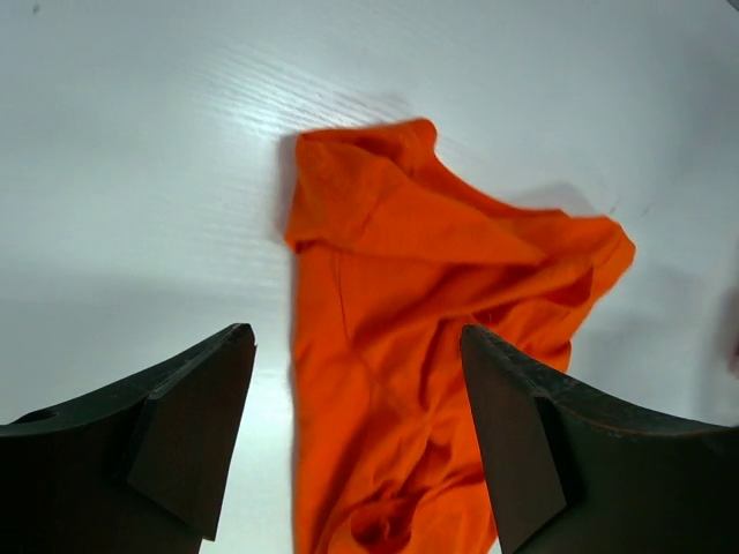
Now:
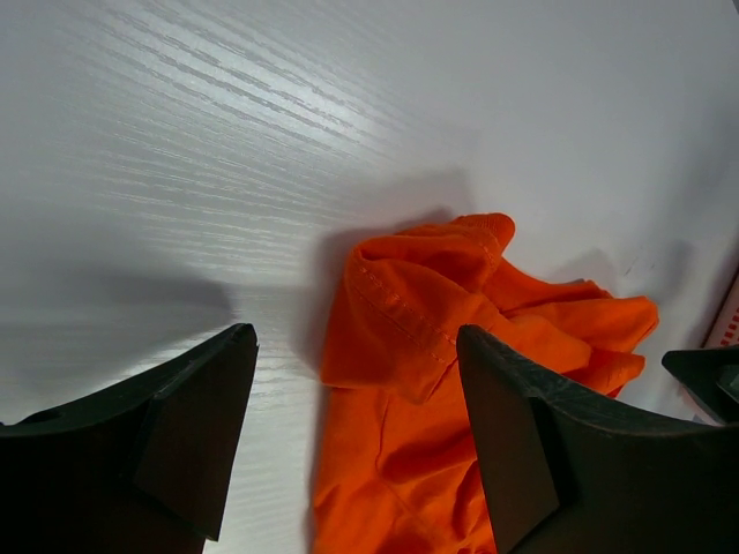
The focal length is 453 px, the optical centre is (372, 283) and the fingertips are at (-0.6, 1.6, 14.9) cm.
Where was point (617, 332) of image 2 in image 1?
[580, 249]
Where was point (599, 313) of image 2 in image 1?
[558, 229]
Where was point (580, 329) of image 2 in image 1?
[537, 240]
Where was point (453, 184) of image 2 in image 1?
[392, 106]
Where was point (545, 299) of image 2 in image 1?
[503, 215]
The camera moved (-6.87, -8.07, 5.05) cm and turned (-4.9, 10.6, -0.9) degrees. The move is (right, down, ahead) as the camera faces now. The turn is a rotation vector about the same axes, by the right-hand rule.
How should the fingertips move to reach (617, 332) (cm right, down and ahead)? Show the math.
Match in image 1: (580, 249)
Lens distortion: small
Corrected for the turn = (580, 249) rotated by (4.9, -10.6, 0.9) degrees = (488, 215)
Parallax in x = 488 - 617 = -129 px
Pixels from centre = 488 - 372 = 116 px
Depth = (focal length * move right - pixels from centre * move ahead) / parallax = (453 * (-6.87) - 116 * 5.05) / (-129) = (-3112.11 - 585.8) / (-129) = -3697.91 / (-129) = 28.7 cm
Right of the camera = (x - centre x) * depth / focal length = (617 - 372) * 28.7 / 453 = 15.5 cm
Down from the camera = (y - centre y) * depth / focal length = (332 - 283) * 28.7 / 453 = 3.1 cm
From the fingertips = (right, down, depth) - fingertips = (15.5, 3.1, 28.7) - (-0.6, 1.6, 14.9) = (16.1, 1.5, 13.8) cm
Would the fingertips close on that exact spot? no
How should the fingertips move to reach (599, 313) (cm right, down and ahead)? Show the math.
Match in image 1: (558, 229)
Lens distortion: small
Corrected for the turn = (558, 229) rotated by (4.9, -10.6, 0.9) degrees = (469, 195)
Parallax in x = 469 - 599 = -130 px
Pixels from centre = 469 - 372 = 97 px
Depth = (focal length * move right - pixels from centre * move ahead) / parallax = (453 * (-6.87) - 97 * 5.05) / (-130) = (-3112.11 - 489.85) / (-130) = -3601.96 / (-130) = 27.7 cm
Right of the camera = (x - centre x) * depth / focal length = (599 - 372) * 27.7 / 453 = 13.9 cm
Down from the camera = (y - centre y) * depth / focal length = (313 - 283) * 27.7 / 453 = 1.8 cm
From the fingertips = (right, down, depth) - fingertips = (13.9, 1.8, 27.7) - (-0.6, 1.6, 14.9) = (14.5, 0.2, 12.8) cm
Would the fingertips close on that exact spot? no
